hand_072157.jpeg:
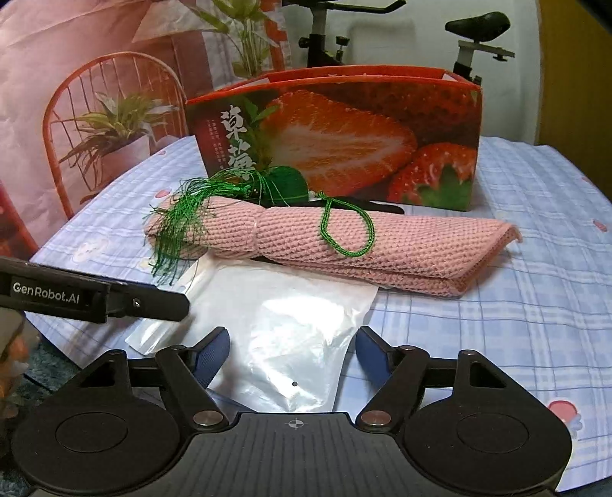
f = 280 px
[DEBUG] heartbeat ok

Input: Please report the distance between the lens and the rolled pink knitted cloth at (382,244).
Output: roughly 0.174 meters
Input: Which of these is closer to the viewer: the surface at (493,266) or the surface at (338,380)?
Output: the surface at (338,380)
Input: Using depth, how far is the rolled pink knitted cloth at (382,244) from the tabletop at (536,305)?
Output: roughly 0.129 meters
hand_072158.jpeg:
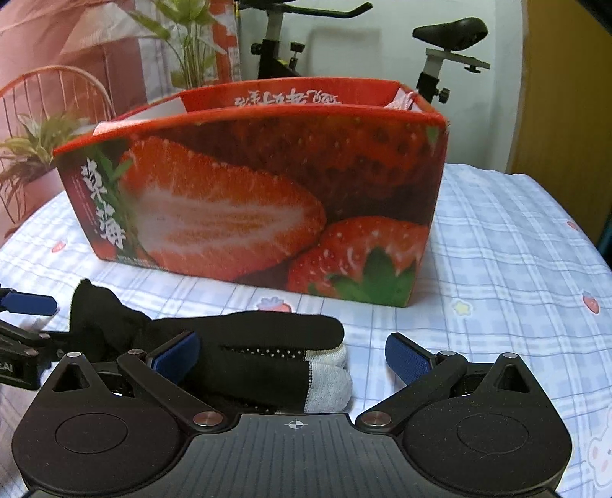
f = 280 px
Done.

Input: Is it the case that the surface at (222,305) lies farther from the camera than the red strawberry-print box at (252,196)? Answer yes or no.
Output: yes
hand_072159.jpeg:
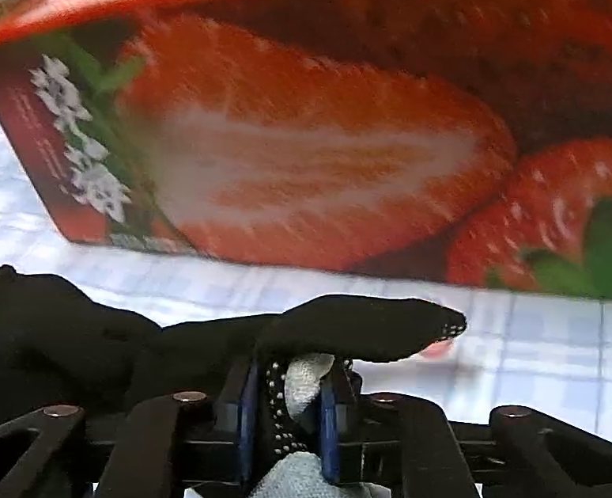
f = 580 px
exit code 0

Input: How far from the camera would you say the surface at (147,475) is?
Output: roughly 0.070 meters
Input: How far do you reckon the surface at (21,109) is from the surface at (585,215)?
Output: roughly 0.248 meters
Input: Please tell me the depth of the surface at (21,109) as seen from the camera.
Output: roughly 0.256 meters
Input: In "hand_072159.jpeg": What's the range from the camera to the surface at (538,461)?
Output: roughly 0.073 meters
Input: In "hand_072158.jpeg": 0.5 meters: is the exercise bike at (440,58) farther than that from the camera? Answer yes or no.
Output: yes
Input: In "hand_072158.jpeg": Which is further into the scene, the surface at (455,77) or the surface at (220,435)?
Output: the surface at (455,77)
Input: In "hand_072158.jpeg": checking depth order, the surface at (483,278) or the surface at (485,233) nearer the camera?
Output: the surface at (483,278)
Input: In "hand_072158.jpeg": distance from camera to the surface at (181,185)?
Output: roughly 0.166 meters
